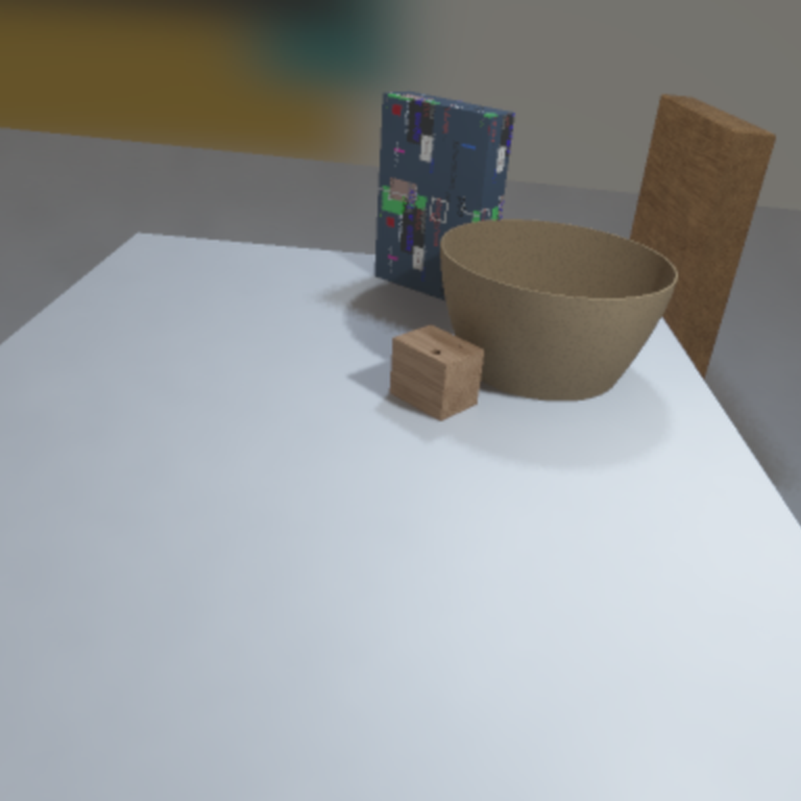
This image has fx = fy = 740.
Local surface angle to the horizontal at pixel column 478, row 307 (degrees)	78
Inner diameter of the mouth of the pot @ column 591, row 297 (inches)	10.0
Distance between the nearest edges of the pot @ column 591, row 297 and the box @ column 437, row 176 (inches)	1.5
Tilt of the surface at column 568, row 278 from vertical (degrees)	16
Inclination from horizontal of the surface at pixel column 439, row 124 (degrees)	90
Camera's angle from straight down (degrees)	60
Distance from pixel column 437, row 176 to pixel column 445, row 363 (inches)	13.8
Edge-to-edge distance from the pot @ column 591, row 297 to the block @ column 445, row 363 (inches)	0.7
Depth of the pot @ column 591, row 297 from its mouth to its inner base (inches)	5.1
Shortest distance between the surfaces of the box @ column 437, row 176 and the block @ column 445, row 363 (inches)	8.4
